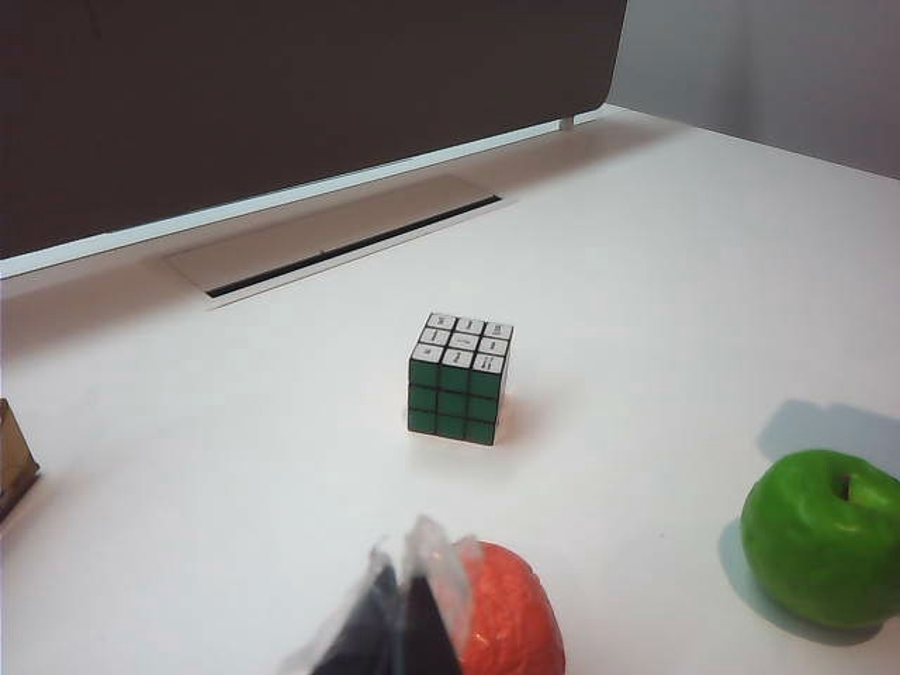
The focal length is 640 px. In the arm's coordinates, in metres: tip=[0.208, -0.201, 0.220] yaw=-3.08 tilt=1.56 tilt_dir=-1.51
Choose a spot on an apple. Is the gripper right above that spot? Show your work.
Apple: pixel (820, 519)
Where the gripper would land: below the image
Gap right in the image: about 0.167 m
Gap up in the image: about 0.145 m
Image right, in the arm's axes = (cos(yaw), sin(yaw)) = (cos(-3.08), sin(-3.08)) = (-0.998, -0.062)
Image up, in the arm's axes = (-sin(yaw), cos(yaw)) = (0.062, -0.998)
Move = gap right * image right + gap up * image up = 0.167 * (-0.998, -0.062) + 0.145 * (0.062, -0.998) = (-0.158, -0.155) m
New position = tip + move = (0.208, -0.201) + (-0.158, -0.155) = (0.050, -0.356) m
Distance to move = sqrt((-0.158)^2 + (-0.155)^2) = 0.221 m
Lined up (within 0.02 m)? 0.221 >= 0.02, so no
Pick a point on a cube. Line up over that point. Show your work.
Cube: pixel (460, 352)
Where the gripper would land: below the image
Gap right in the image: about 0.006 m
Gap up in the image: about 0.271 m
Image right, in the arm's axes = (cos(yaw), sin(yaw)) = (cos(-3.08), sin(-3.08)) = (-0.998, -0.062)
Image up, in the arm's axes = (-sin(yaw), cos(yaw)) = (0.062, -0.998)
Move = gap right * image right + gap up * image up = 0.006 * (-0.998, -0.062) + 0.271 * (0.062, -0.998) = (0.011, -0.271) m
New position = tip + move = (0.208, -0.201) + (0.011, -0.271) = (0.219, -0.472) m
Distance to move = sqrt(0.011^2 + (-0.271)^2) = 0.271 m
Lined up already (within 0.02 m)? 0.271 >= 0.02, so no
